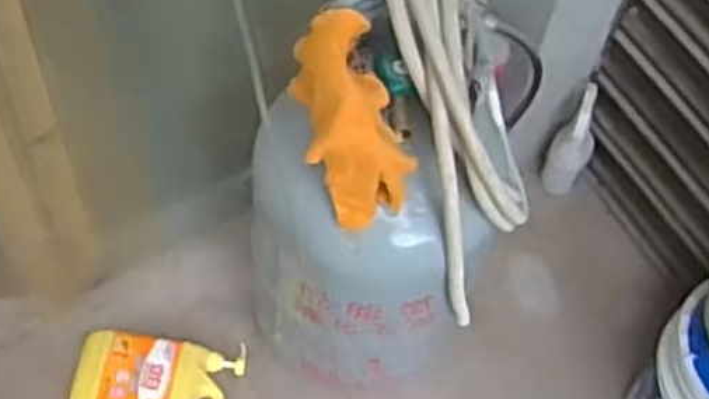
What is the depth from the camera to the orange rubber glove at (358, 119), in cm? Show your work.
Edges: (328, 7), (395, 212)
Physical size parallel to the image plane ≈ 23.5 cm
Apparent size = √((395 - 328)² + (212 - 7)²) = 216 px
Focal length ≈ 990 px
Depth = focal length × physical size / apparent size = 990 × 23.5 / 216 = 107.7 cm
